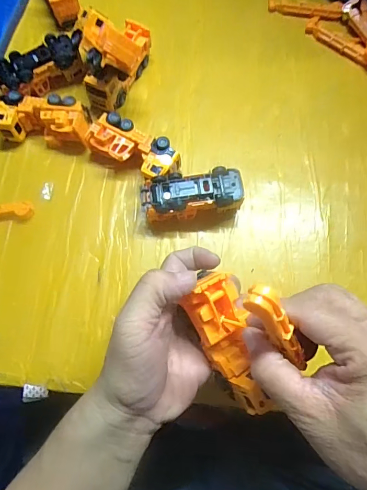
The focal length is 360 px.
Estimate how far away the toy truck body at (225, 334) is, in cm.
25.7
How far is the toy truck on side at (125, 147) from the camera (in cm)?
39.8
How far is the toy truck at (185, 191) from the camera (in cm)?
38.0
